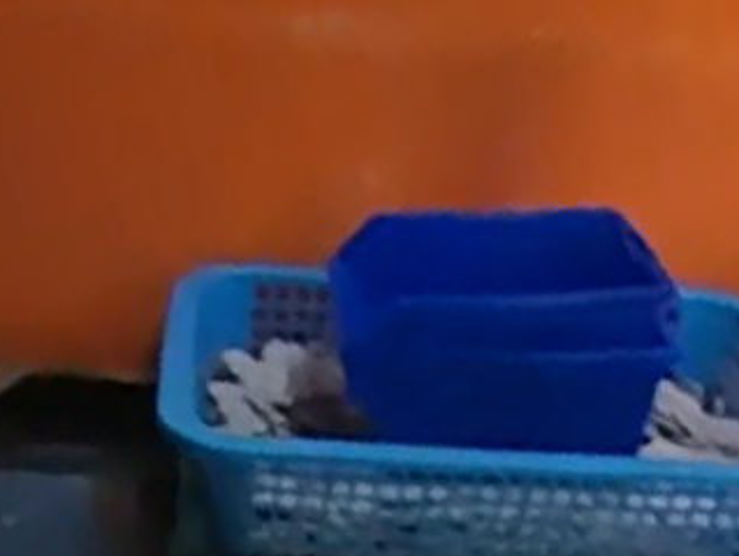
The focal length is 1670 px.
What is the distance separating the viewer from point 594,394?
2.252 feet

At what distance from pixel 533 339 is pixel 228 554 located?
5.89 inches

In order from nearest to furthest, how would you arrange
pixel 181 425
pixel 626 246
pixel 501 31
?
pixel 181 425 → pixel 626 246 → pixel 501 31

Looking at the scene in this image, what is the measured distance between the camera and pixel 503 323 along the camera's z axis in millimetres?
662

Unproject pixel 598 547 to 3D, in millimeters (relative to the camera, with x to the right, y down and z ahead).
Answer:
(92, 108, 664)

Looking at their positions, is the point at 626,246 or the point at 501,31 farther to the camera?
the point at 501,31

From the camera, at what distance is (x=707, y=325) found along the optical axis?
818 mm

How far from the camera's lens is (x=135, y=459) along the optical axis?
1.576 meters

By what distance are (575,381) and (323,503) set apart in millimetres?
117

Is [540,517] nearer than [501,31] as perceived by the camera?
Yes

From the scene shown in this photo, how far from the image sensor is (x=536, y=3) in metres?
0.849

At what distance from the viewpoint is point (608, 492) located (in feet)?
2.139

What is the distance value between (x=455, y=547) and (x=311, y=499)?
6.5 cm

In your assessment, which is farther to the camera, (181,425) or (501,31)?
(501,31)

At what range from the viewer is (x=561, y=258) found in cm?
71.7

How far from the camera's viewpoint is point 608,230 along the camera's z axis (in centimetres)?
71.9

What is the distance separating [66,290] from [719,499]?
34.42 inches

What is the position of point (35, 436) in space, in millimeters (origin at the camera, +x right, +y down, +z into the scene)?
(-320, 152, 1585)

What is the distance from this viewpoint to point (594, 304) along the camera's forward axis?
65.8 centimetres

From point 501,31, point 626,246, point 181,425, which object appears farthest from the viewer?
point 501,31

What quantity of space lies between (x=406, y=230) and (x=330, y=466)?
5.58 inches

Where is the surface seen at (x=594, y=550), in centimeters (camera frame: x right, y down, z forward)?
(9.0, 10.9, 66.4)

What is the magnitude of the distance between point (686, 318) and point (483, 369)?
0.173 meters
